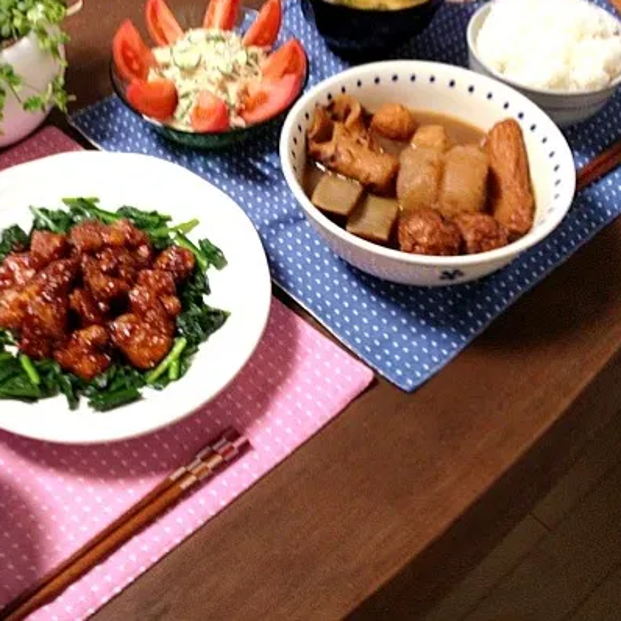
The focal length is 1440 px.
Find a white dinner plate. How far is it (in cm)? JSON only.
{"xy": [114, 192], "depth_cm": 92.3}
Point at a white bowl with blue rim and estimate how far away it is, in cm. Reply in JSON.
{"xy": [454, 105], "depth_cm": 95.0}
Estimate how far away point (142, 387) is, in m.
0.826
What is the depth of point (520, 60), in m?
0.981
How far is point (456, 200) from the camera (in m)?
0.892
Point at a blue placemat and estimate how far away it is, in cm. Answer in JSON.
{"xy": [404, 309], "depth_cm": 88.4}
